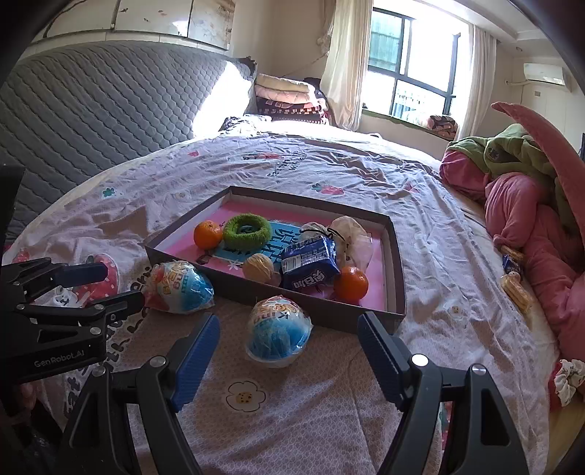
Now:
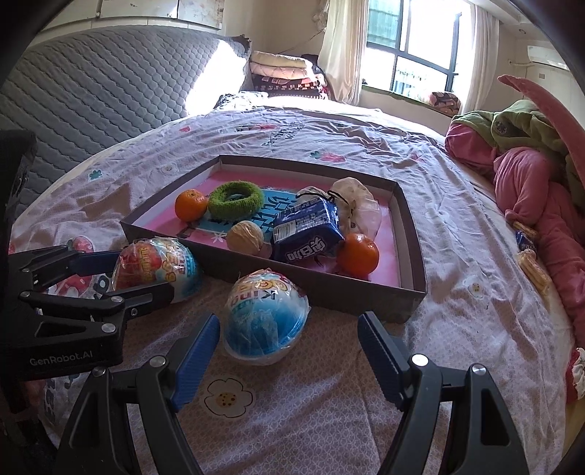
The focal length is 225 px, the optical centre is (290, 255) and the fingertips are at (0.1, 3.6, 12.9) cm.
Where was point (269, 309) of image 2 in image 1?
[284, 326]
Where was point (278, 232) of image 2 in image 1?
[286, 264]
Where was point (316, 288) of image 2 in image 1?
[317, 311]
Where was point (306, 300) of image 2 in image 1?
[309, 320]
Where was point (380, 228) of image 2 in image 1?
[371, 260]
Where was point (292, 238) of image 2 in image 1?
[298, 270]
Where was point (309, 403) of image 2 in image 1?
[311, 399]
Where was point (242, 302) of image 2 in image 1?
[264, 320]
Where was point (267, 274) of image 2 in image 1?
[280, 299]
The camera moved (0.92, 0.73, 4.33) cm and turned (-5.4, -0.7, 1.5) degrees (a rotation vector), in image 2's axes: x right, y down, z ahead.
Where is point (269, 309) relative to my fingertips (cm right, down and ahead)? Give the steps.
Match in image 1: (284, 326)
Lens distortion: small
Without the rotation = (284, 326) rotated by (5.4, 0.7, -1.5) degrees = (288, 303)
Shift in x = 288 - 269 = 19 px
Pixels from centre = 288 - 290 = -2 px
Depth = (focal length · move right - pixels from centre · move ahead) / shift = (225 · 0.92 - (-2) · 4.33) / 19 = (207 - (-8.66)) / 19 = 215.66 / 19 = 11.4 cm
Right of the camera = (x - centre x) · depth / focal length = (269 - 290) · 11.4 / 225 = -1.1 cm
Down from the camera = (y - centre y) · depth / focal length = (309 - 255) · 11.4 / 225 = 2.7 cm
From the fingertips = (right, down, depth) - fingertips = (-1.1, 2.7, 11.4) - (0.1, 3.6, 12.9) = (-1.2, -0.9, -1.5) cm
Between the fingers? maybe
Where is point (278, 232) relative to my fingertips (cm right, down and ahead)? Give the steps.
Match in image 1: (286, 264)
Lens distortion: small
Without the rotation = (286, 264) rotated by (5.4, 0.7, -1.5) degrees = (289, 243)
Shift in x = 289 - 278 = 11 px
Pixels from centre = 289 - 290 = -1 px
Depth = (focal length · move right - pixels from centre · move ahead) / shift = (225 · 0.92 - (-1) · 4.33) / 11 = (207 - (-4.33)) / 11 = 211.33 / 11 = 19.2 cm
Right of the camera = (x - centre x) · depth / focal length = (278 - 290) · 19.2 / 225 = -1.0 cm
Down from the camera = (y - centre y) · depth / focal length = (232 - 255) · 19.2 / 225 = -2.0 cm
From the fingertips = (right, down, depth) - fingertips = (-1.0, -2.0, 19.2) - (0.1, 3.6, 12.9) = (-1.1, -5.6, 6.3) cm
Between the fingers? no
